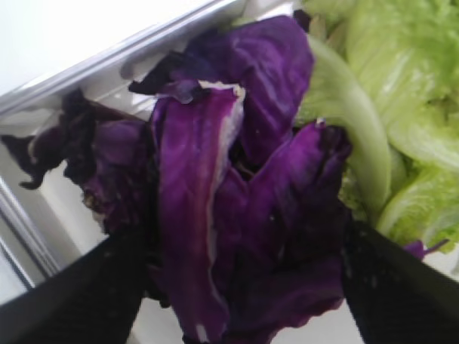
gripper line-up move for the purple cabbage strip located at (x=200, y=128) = Left by 1.5cm, up by 3.6cm.
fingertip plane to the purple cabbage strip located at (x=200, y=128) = 1.7cm.
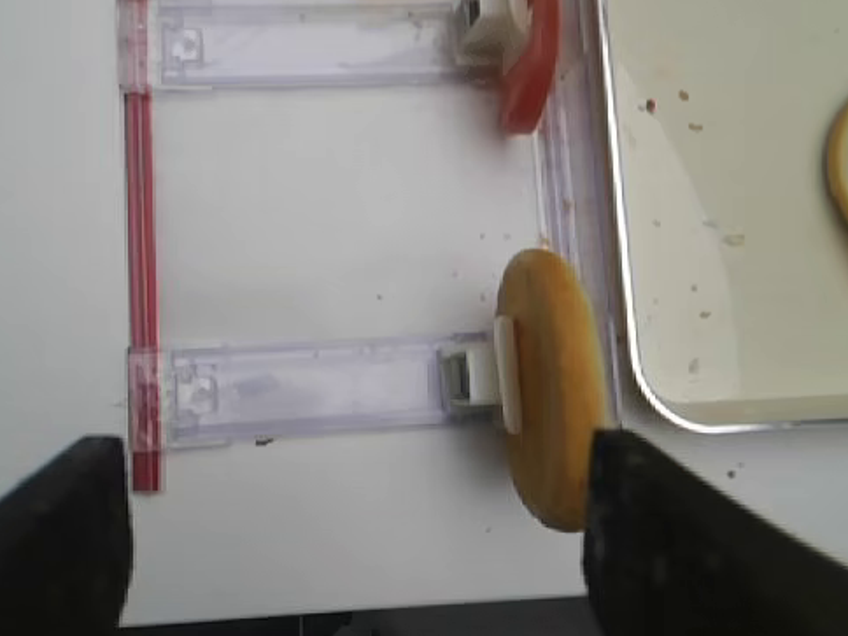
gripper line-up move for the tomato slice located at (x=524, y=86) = Right by 6.1cm, up by 2.8cm.
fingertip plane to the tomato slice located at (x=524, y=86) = 20.7cm.
